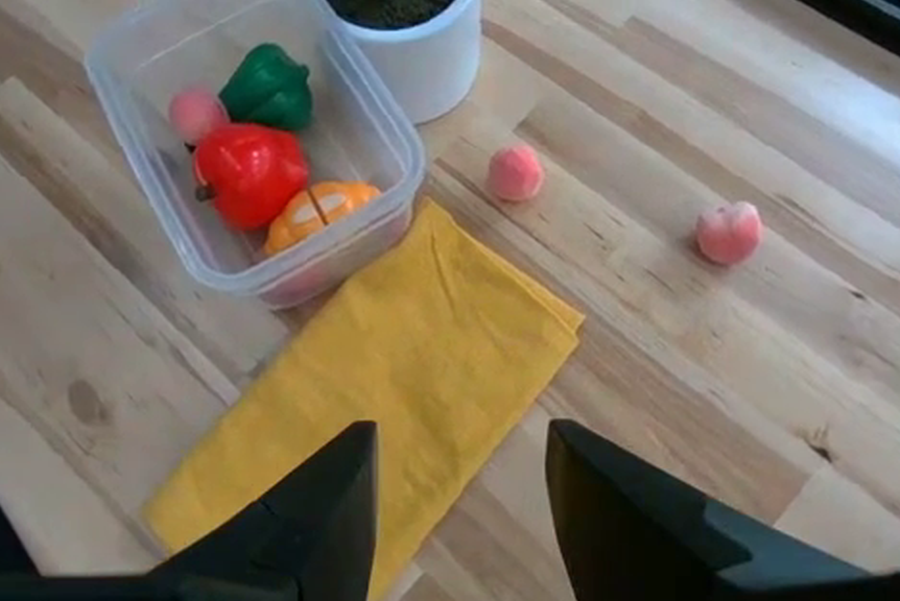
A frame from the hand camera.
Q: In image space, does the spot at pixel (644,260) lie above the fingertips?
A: Yes.
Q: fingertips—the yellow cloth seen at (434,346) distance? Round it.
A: About 9 inches.
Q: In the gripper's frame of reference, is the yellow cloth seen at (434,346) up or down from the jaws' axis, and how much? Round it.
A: 3 inches down.
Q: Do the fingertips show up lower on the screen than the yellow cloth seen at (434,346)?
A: Yes.
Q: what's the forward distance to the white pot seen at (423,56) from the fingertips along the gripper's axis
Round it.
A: About 10 inches.
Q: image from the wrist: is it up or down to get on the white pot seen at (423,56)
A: Up.
